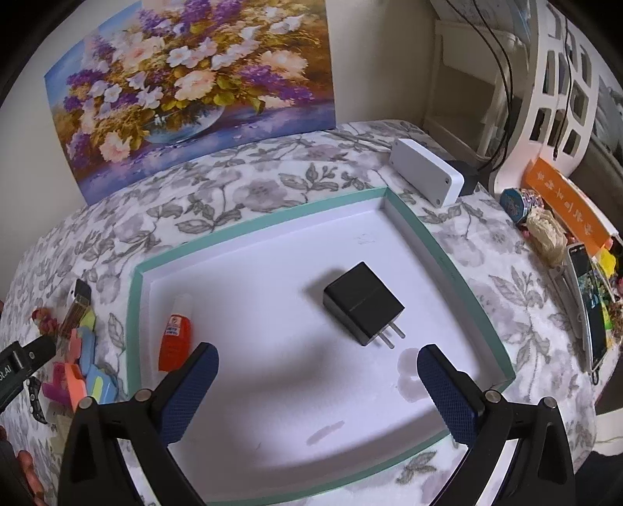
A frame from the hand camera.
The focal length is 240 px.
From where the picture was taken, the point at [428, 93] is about 0.412m away.
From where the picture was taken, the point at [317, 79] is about 0.319m away.
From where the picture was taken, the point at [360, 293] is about 0.175m away.
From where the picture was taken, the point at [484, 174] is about 0.298m away.
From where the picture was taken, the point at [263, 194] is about 0.292m away.
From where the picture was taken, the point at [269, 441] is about 0.142m away.
